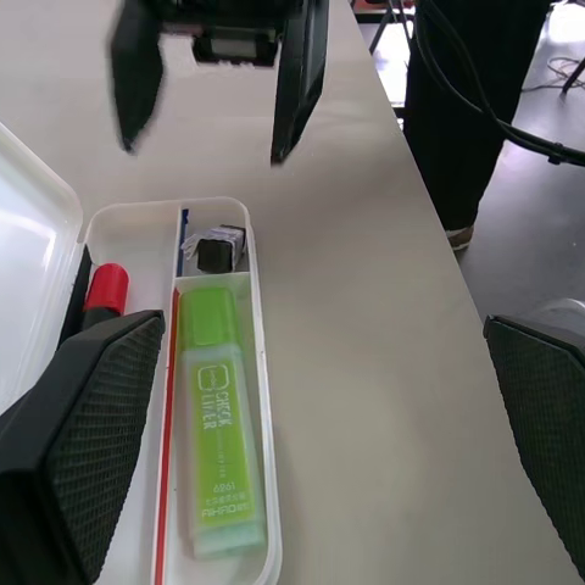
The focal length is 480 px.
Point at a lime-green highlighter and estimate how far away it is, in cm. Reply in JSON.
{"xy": [227, 502], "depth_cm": 16.2}
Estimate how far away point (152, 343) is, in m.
0.098
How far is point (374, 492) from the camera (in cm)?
16.7
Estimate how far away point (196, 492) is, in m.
0.166
